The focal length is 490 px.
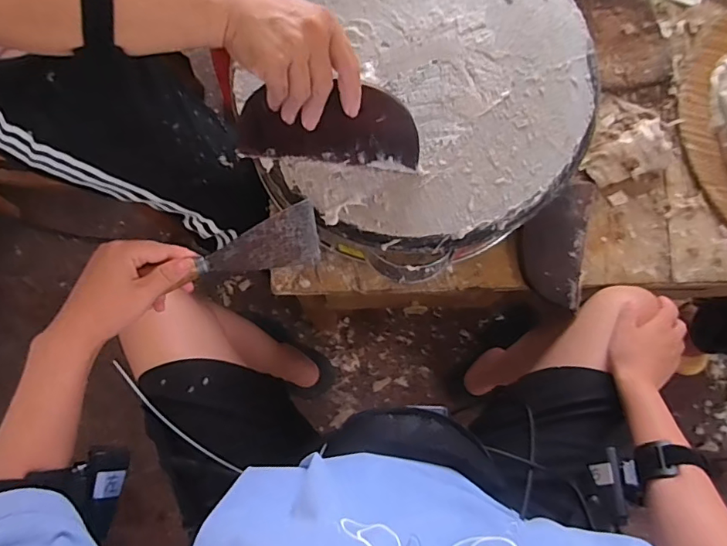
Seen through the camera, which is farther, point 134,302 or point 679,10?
point 679,10

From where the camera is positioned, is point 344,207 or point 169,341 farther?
point 169,341

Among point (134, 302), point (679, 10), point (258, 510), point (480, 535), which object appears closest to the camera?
point (480, 535)

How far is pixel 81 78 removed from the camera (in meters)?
0.60

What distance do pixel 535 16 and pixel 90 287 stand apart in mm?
527

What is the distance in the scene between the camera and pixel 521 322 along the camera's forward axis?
112.3cm

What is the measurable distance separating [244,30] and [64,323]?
268 millimetres

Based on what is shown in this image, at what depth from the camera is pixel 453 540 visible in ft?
0.91

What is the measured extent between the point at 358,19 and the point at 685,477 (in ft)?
1.80

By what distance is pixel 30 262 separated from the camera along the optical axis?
3.699 ft

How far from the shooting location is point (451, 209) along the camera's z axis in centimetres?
50.6

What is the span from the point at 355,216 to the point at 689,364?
1.05 meters

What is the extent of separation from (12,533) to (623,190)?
29.84 inches

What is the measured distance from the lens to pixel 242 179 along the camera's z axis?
64.2 centimetres

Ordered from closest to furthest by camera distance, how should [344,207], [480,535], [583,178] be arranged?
[480,535], [344,207], [583,178]

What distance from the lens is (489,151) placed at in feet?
1.72

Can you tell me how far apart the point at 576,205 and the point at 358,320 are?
596 millimetres

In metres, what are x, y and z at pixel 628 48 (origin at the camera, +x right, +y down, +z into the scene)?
(0.378, -0.317, 0.750)

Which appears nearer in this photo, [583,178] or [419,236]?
[419,236]

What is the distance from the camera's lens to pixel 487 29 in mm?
553

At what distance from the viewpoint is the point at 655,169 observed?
0.71m

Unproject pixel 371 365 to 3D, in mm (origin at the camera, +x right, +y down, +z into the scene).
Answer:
(19, 214, 1117)

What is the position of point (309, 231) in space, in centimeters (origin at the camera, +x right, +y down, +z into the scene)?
(-5.5, -4.0, 50.0)
